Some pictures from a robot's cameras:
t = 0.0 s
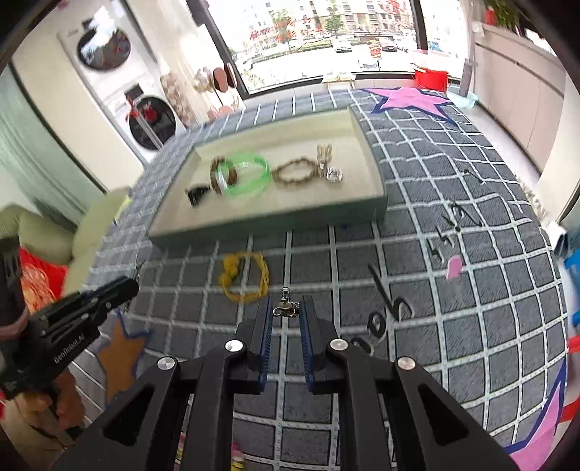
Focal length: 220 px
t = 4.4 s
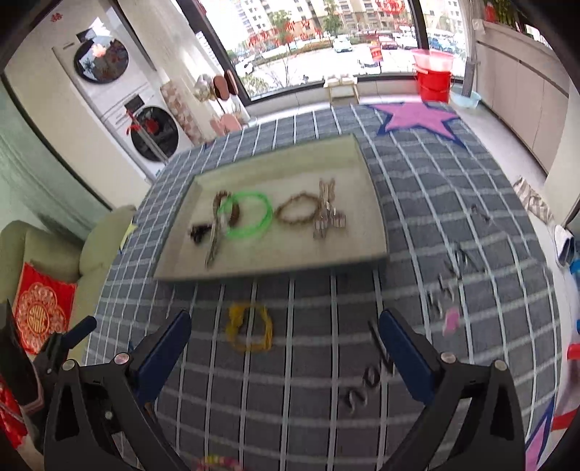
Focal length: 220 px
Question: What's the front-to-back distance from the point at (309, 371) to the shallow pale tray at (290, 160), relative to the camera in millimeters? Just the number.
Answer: 151

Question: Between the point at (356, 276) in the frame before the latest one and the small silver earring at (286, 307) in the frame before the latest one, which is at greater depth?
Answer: point at (356, 276) in the frame before the latest one

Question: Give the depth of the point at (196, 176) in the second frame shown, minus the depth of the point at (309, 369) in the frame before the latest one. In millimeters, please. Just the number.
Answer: 305

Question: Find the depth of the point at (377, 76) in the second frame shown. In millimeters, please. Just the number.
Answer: 1349

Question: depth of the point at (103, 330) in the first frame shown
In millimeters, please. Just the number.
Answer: 238

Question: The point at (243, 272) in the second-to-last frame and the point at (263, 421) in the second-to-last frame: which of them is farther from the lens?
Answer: point at (243, 272) in the second-to-last frame

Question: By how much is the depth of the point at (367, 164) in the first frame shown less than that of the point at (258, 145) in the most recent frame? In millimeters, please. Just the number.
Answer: 171

